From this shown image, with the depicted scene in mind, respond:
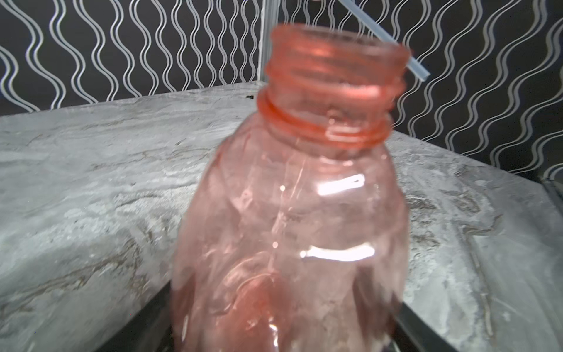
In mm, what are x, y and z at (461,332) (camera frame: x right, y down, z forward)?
(139, 118, 149)

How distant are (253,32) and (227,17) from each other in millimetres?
97

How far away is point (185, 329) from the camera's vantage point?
68mm

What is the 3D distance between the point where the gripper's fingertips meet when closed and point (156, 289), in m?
0.106

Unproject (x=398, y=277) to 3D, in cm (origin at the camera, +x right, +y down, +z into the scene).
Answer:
(10.6, 9.1, 17.2)

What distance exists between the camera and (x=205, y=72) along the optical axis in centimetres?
50.8

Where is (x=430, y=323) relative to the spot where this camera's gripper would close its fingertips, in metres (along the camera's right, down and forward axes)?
(0.118, 0.063, 0.056)

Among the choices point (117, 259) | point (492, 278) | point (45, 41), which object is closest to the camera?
point (117, 259)

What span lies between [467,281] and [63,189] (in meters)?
0.404

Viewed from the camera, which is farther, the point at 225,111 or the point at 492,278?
the point at 225,111

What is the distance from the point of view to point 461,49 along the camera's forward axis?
38.6 cm

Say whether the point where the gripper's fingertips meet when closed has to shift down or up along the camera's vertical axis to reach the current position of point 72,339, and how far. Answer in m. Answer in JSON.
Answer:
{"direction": "down", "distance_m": 0.046}

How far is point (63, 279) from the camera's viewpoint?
14.0 cm

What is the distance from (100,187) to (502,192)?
1.839 feet

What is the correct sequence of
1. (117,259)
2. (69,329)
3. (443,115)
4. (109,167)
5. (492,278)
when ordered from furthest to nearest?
(443,115)
(109,167)
(492,278)
(117,259)
(69,329)

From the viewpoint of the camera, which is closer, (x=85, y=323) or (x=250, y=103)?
(x=85, y=323)

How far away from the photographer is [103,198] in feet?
0.651

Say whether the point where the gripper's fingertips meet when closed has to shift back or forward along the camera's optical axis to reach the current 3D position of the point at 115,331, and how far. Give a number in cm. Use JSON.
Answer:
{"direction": "forward", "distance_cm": 2.7}

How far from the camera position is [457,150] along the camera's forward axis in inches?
17.68

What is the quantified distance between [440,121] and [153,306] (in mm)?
579

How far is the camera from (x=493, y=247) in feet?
0.729

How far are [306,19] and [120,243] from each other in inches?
25.01

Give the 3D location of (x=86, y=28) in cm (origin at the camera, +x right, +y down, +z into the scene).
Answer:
(-32.1, -21.6, 32.9)

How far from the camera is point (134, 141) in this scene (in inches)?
11.14

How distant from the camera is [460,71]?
0.398 meters

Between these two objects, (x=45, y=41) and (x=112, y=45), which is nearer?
(x=45, y=41)

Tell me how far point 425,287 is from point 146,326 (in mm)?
212
